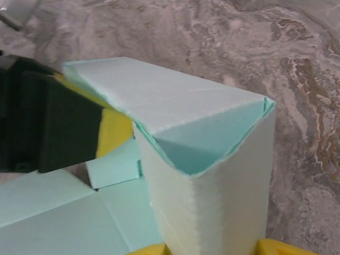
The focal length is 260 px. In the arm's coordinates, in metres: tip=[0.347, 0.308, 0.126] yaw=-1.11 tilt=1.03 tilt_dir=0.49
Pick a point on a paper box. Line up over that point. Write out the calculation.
Paper box: pixel (208, 195)
Spot straight below the gripper: (212, 254)
Error right in the image: about 0.001 m
Error up in the image: about 0.005 m
Image right, in the arm's axes = (cos(yaw), sin(yaw)) = (cos(-1.11), sin(-1.11)) = (0.445, -0.896)
Image up, in the arm's axes = (-sin(yaw), cos(yaw)) = (0.896, 0.445)
Move = error right * image right + error up * image up = 0.001 * (0.445, -0.896) + 0.005 * (0.896, 0.445) = (0.005, 0.001) m
Target = tip + move = (0.347, 0.308) + (0.005, 0.001) = (0.352, 0.309) m
Length of the move = sqrt(0.005^2 + 0.001^2) = 0.005 m
Lined up before the move (within 0.02 m)? 0.005 < 0.02, so yes
